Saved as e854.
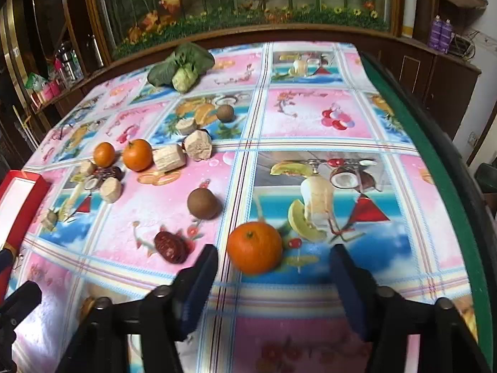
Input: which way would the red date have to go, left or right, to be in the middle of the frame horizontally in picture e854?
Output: Right
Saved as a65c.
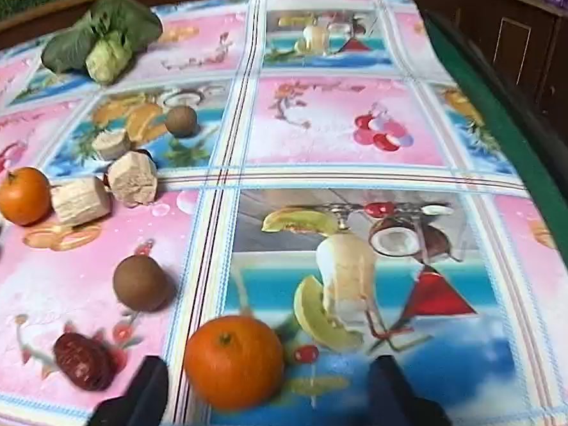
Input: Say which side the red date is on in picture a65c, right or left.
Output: Left
